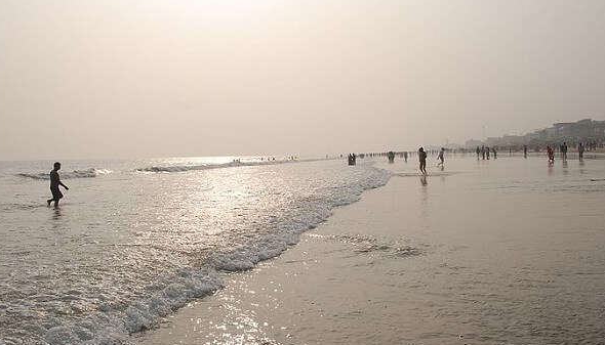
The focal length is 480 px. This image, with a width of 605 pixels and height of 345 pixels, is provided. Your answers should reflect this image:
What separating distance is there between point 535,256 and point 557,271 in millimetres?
1039

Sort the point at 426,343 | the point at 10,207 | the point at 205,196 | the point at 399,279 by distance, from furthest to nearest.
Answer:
the point at 205,196, the point at 10,207, the point at 399,279, the point at 426,343

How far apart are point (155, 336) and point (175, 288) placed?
160cm

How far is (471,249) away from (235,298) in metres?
4.59

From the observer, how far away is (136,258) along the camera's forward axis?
856cm

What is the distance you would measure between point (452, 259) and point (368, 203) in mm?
10235

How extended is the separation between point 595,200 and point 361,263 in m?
11.4

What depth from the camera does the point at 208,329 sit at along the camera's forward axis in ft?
17.0

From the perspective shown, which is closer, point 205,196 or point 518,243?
point 518,243

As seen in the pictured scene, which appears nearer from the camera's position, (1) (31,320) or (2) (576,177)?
(1) (31,320)

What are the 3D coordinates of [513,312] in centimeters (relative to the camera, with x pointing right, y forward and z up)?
(226, 527, -151)

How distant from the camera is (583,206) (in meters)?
14.3

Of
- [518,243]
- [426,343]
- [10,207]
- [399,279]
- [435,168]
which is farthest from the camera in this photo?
[435,168]

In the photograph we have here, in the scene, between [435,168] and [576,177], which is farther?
[435,168]

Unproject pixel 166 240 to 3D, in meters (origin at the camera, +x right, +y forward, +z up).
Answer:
(-3.03, 10.49, -1.51)

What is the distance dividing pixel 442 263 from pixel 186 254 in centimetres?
462

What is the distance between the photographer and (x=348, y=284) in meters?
6.85

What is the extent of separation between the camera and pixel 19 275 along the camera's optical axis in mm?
7295

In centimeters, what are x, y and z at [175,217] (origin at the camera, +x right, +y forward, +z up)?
(-389, 1446, -138)

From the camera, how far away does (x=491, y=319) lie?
16.7ft

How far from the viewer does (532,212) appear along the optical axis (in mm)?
13430

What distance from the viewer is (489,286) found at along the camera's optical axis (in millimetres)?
6346

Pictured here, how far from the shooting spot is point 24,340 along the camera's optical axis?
4.77 metres
